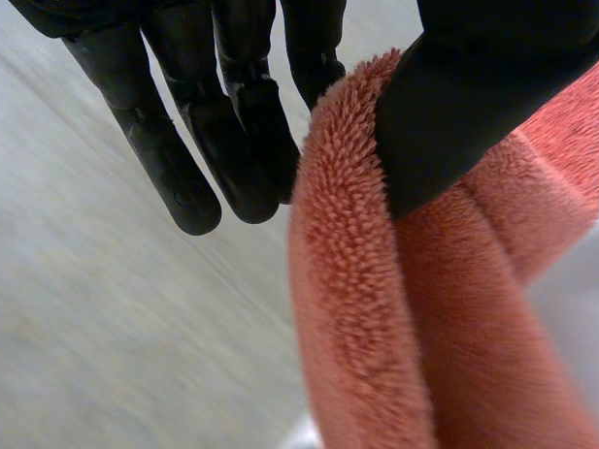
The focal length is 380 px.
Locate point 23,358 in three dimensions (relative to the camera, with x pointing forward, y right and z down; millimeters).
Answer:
(512, -375, 183)

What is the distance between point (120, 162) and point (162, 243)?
0.497ft

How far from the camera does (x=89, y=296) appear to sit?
1.826 ft

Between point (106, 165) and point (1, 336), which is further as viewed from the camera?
point (106, 165)

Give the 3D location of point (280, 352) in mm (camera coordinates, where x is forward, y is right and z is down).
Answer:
(627, -32, 212)

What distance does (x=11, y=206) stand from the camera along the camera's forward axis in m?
0.55

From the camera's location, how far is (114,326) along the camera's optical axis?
557 millimetres

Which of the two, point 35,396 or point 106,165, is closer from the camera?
point 35,396

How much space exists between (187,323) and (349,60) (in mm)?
631

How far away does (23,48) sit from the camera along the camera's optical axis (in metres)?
0.61

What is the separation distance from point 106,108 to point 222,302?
1.241 ft

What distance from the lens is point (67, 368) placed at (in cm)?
52.5

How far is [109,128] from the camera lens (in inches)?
24.68

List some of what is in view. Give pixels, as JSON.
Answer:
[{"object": "fleecy towel", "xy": [376, 331]}]

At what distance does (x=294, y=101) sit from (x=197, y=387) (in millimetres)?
545

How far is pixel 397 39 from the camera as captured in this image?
2.932 ft

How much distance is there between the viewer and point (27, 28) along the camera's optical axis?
0.63m
